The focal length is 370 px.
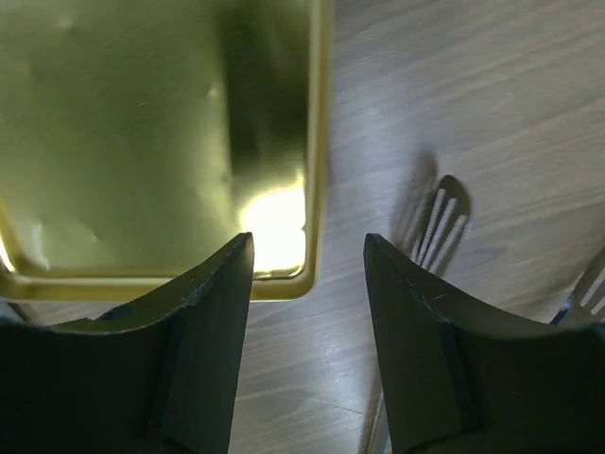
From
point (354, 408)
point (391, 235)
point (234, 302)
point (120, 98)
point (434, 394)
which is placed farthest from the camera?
point (354, 408)

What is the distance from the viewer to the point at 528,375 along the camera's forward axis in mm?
43

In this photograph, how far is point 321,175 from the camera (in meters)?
0.18

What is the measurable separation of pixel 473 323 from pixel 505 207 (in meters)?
0.15

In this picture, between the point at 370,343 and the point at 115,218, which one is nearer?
the point at 115,218

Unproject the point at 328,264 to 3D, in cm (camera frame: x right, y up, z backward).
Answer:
(1.2, -1.9, -19.8)

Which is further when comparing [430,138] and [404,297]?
[430,138]

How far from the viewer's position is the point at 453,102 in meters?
0.17

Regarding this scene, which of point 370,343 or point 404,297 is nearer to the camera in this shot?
point 404,297

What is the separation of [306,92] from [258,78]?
0.074 ft

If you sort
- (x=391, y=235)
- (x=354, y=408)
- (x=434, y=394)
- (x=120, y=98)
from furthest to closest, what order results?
(x=354, y=408)
(x=391, y=235)
(x=120, y=98)
(x=434, y=394)

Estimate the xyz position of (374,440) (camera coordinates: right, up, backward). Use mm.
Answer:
(45, -140, -244)

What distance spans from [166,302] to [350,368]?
166 millimetres

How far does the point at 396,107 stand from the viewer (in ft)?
0.57

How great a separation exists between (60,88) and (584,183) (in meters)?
0.26

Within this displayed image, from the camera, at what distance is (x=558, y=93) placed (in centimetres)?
17.4

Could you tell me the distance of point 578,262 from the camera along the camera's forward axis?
20.6 cm

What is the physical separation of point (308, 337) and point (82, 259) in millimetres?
129

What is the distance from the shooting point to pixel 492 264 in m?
0.20

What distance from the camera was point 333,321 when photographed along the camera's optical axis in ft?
0.69

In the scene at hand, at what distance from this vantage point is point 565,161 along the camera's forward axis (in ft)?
0.61

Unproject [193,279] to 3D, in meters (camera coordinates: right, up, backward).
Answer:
(-0.030, -0.013, -0.098)
